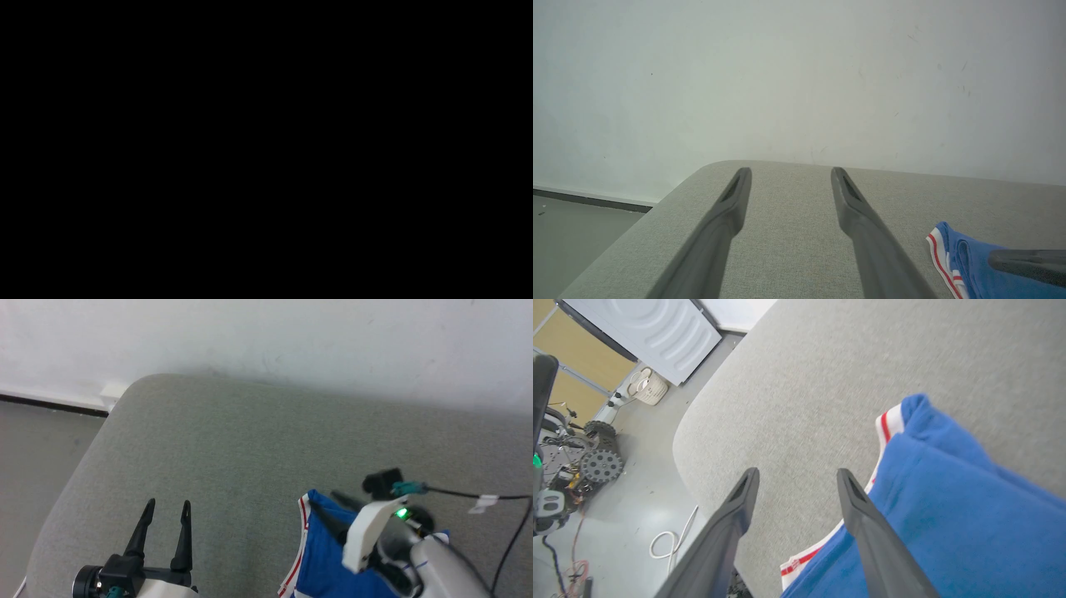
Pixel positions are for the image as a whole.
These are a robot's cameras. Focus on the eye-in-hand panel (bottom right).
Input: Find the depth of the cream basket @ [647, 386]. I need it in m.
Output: 1.343
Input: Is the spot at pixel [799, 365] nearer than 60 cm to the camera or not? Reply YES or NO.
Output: YES.
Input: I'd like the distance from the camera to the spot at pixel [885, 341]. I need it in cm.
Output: 21.2
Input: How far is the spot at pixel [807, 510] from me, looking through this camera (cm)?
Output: 17.9
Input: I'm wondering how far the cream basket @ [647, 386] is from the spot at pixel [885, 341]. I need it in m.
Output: 1.608
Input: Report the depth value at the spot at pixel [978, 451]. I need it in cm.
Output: 12.3
